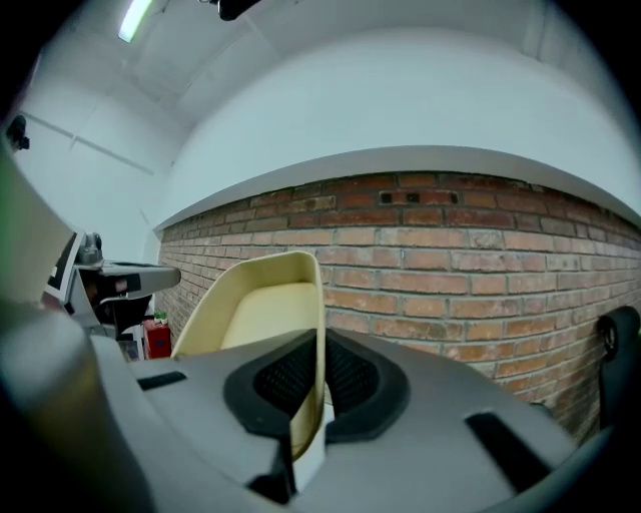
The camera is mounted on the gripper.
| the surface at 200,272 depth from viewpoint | 71.0 centimetres. |
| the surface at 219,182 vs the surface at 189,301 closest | The surface at 219,182. |
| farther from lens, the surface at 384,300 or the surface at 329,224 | The surface at 329,224. |
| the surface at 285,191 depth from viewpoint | 54.0 centimetres. |
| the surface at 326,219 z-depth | 45.3 centimetres. |
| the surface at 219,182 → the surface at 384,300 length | 71.2 centimetres. |
